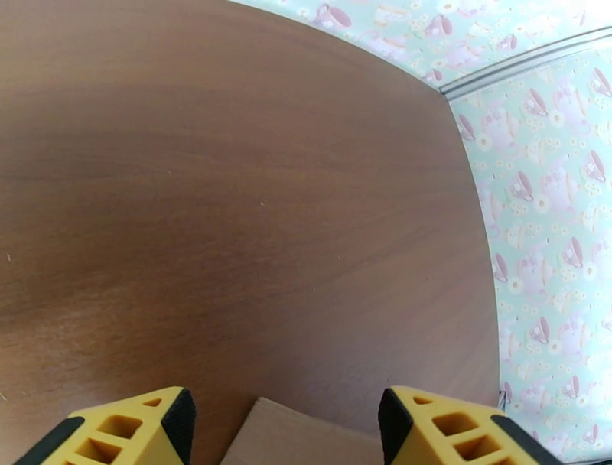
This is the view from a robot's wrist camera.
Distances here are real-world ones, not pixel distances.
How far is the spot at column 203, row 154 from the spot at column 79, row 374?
Roughly 15.6 cm.

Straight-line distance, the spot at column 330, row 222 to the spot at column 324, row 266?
Roughly 3.8 cm.

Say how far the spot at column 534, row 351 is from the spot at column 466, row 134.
Roughly 53.0 cm.

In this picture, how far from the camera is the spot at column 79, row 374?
Roughly 13.0 cm.

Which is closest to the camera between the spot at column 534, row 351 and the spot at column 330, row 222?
The spot at column 330, row 222.

